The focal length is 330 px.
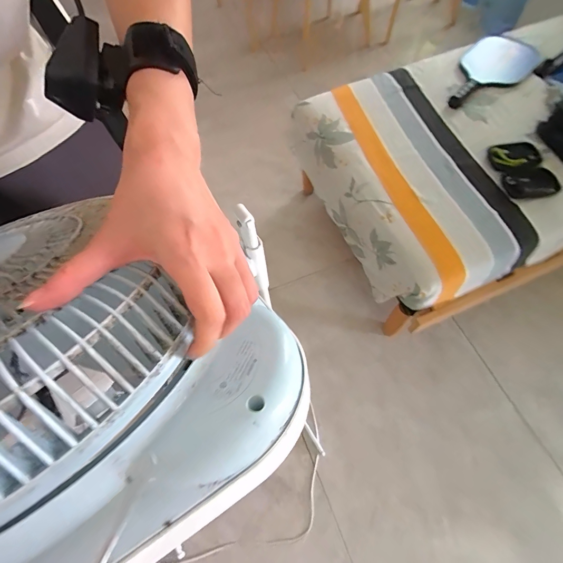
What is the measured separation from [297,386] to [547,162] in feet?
3.238

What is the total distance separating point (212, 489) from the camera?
18.8cm

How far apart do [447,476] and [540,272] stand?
628mm

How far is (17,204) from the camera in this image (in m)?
0.351

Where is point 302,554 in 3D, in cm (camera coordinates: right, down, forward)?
(5.0, 65.6, 79.3)

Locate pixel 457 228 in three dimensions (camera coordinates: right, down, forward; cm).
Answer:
(41.3, -12.4, 77.1)

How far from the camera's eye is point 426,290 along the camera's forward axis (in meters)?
0.745

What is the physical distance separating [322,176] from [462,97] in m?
0.430

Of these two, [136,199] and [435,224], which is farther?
[435,224]

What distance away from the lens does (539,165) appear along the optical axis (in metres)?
0.835

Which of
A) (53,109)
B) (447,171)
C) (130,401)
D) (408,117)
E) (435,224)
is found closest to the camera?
(130,401)

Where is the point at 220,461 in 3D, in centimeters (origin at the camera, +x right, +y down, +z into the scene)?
(-3.6, 10.4, 19.1)

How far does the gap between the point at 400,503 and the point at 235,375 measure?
878 millimetres

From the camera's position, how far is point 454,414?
0.933m

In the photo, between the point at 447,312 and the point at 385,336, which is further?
the point at 385,336

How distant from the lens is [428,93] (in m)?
0.999

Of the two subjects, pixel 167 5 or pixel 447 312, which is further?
pixel 447 312

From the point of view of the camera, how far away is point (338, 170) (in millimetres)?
921

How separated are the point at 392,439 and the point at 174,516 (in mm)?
879

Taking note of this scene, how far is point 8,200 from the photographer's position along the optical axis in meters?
0.346

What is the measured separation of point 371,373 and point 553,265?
0.591 meters

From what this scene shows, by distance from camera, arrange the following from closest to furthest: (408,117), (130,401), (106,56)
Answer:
(130,401), (106,56), (408,117)

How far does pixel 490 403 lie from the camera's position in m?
0.929
